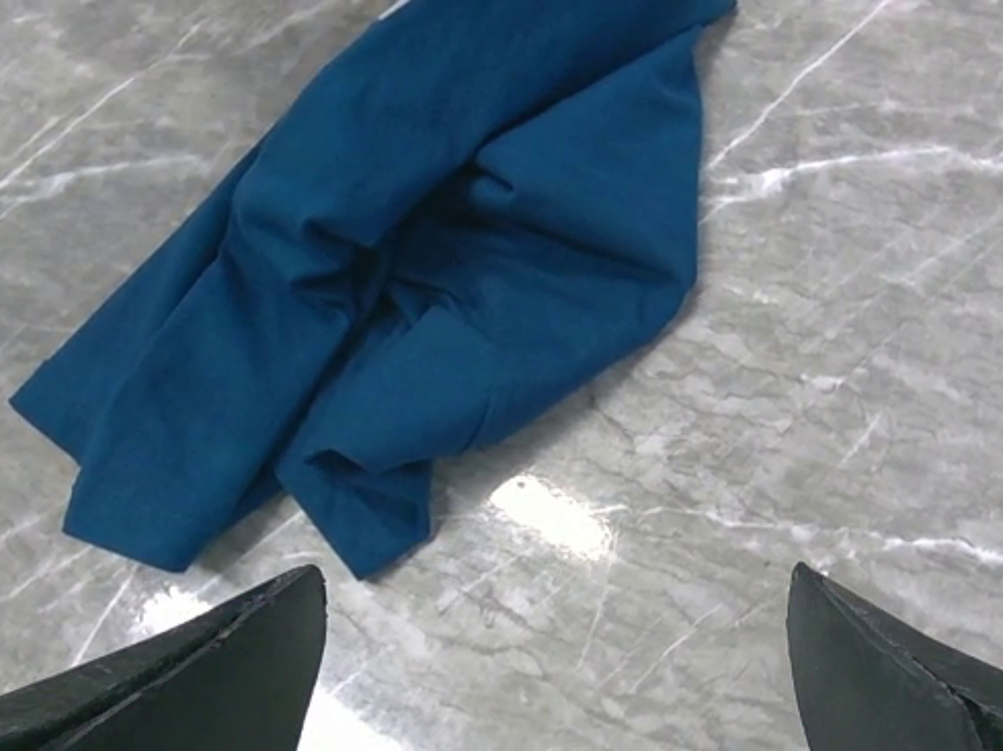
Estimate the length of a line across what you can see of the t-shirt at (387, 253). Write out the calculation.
Physical size ≈ 16.3 cm
Opposite edges: (268, 134), (545, 411)
Size in pixels = √((545 - 268)² + (411 - 134)²) = 392 px
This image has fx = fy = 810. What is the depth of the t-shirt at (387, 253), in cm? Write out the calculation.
Distance from the camera = focal length · physical size / size in pixels = 810 · 16.3 / 392 = 33.7 cm
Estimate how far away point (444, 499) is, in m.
0.352
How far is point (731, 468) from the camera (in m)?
0.336
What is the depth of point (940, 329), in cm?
33.9
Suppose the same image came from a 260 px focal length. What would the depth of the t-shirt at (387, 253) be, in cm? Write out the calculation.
Distance from the camera = focal length · physical size / size in pixels = 260 · 16.3 / 392 = 10.8 cm
